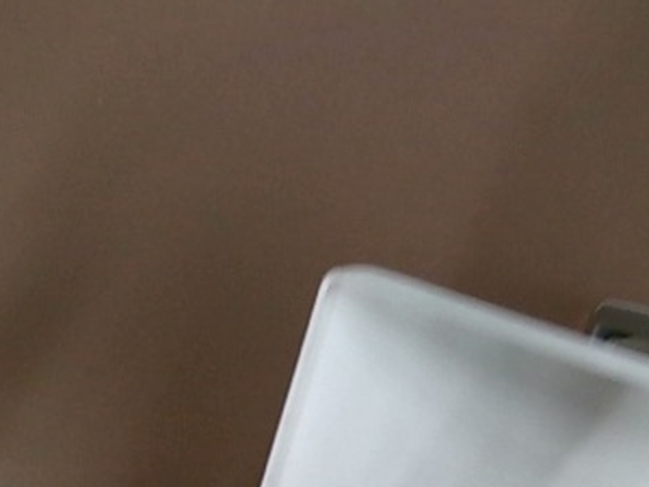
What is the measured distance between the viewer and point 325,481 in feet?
0.718

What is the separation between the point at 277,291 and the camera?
0.433 m

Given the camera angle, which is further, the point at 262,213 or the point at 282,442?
the point at 262,213

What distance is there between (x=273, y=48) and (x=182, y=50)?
0.043m

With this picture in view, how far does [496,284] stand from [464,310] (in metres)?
0.245

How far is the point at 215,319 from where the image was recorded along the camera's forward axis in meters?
0.432

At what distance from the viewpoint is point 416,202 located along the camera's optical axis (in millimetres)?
432

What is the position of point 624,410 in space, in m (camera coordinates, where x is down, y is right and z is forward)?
(0.045, 0.082, 0.220)

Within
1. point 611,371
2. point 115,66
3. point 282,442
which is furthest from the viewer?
point 115,66

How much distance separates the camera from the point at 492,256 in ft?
1.427

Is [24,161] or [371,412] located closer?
[371,412]

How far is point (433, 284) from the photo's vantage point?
43.5cm

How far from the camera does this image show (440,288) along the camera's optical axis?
1.426 feet

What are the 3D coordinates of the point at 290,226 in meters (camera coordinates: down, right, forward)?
(-0.008, -0.016, 0.431)

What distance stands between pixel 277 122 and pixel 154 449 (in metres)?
0.178

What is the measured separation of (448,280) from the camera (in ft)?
1.426

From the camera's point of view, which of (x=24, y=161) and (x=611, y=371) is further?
(x=24, y=161)

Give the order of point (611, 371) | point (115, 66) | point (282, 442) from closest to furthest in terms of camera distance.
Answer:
point (611, 371) < point (282, 442) < point (115, 66)

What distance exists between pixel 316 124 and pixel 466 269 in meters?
0.105

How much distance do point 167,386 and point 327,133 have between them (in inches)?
5.98

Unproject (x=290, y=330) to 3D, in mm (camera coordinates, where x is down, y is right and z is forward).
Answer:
(45, -17, 434)

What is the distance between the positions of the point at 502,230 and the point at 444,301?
245 mm

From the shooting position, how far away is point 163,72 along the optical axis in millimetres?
425
